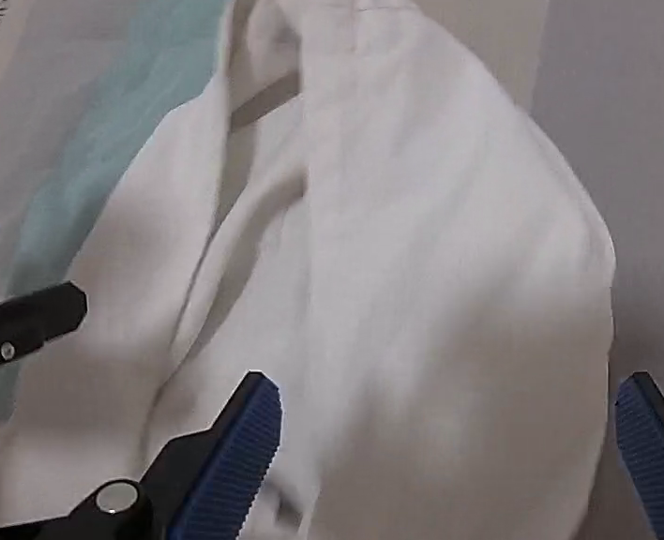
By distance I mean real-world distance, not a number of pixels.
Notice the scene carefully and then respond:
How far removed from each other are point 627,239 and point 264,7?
20.4 cm

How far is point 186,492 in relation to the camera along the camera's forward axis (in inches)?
3.25

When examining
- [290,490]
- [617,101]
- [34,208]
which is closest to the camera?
[290,490]

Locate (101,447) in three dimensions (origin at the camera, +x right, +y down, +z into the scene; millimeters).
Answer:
(-116, 86, 262)

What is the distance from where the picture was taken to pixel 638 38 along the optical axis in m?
0.27

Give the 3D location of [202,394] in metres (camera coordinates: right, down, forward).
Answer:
(-0.062, 0.057, 0.264)

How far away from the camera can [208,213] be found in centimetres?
27.9

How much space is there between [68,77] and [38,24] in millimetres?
103

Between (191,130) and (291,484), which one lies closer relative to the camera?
(291,484)

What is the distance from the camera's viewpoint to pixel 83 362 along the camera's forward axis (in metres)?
0.28

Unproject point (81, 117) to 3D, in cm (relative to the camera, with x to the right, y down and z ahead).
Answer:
(-18.0, -10.2, 37.2)

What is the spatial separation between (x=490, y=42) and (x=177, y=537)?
29.2 centimetres

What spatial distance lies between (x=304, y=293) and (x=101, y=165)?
0.18 m

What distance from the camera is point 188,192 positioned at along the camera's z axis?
28.4cm

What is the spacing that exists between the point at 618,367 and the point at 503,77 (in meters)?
0.16

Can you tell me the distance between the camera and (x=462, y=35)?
11.83 inches

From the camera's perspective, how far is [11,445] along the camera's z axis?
27.2 cm

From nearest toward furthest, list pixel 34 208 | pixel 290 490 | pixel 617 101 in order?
pixel 290 490 < pixel 617 101 < pixel 34 208

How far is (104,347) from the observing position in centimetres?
28.0

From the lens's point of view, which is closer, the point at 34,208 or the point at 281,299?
the point at 281,299

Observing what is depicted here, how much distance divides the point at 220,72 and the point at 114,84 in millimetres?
145

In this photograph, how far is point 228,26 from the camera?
26.5 cm
